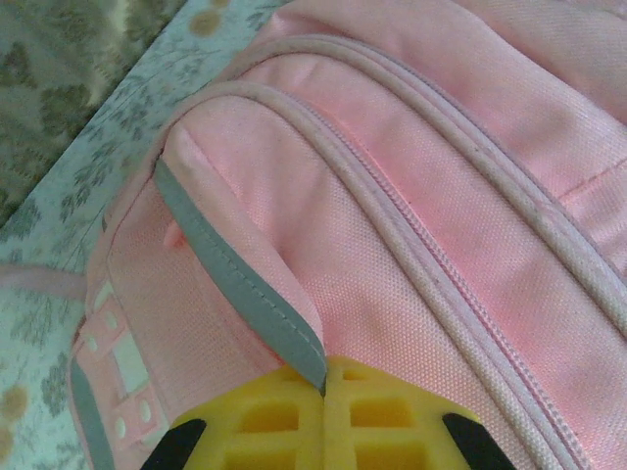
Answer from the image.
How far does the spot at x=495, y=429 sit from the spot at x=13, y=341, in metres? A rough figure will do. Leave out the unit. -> 0.47
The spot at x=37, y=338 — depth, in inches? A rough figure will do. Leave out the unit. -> 15
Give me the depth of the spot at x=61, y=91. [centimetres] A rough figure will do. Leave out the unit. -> 40
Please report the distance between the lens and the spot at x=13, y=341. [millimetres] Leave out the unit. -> 388
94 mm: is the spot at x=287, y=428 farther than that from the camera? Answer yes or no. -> No
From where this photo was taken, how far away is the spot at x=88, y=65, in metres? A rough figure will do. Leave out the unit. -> 0.41
